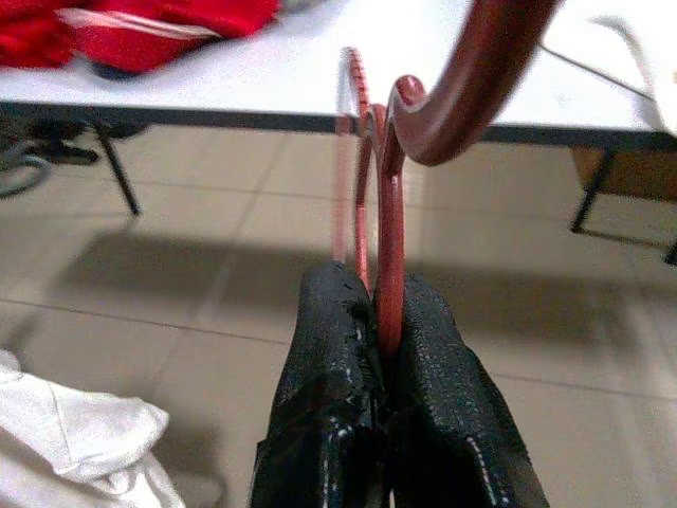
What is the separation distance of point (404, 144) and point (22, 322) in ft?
3.997

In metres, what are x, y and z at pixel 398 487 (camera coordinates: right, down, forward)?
(0.009, 0.033, 0.060)

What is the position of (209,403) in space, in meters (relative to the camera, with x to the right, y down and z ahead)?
(-0.254, 0.301, 0.852)

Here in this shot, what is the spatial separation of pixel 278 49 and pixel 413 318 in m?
0.372

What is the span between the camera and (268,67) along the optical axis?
1.166 feet

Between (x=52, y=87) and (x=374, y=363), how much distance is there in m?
0.394

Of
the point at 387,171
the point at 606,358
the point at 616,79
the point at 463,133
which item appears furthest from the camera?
the point at 606,358

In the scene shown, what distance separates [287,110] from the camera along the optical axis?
30.4cm

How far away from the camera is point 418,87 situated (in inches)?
2.66

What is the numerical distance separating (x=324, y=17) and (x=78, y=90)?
0.802 feet

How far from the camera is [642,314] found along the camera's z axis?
972 mm

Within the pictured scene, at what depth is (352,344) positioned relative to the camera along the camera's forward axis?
0.065 m

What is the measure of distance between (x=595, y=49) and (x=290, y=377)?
1.321 ft

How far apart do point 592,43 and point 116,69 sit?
40.2 centimetres

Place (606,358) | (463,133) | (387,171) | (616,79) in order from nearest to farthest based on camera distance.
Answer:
(463,133), (387,171), (616,79), (606,358)

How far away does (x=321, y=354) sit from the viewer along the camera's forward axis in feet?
0.207

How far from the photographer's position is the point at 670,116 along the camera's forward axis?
27.2 centimetres

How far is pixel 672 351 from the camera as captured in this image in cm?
91.3

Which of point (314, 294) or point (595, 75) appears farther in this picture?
point (595, 75)

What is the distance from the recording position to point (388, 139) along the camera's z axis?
70mm

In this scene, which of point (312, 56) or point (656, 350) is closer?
point (312, 56)

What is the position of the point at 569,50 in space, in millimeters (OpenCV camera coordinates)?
(195, -170, 355)

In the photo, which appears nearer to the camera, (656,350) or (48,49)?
(48,49)
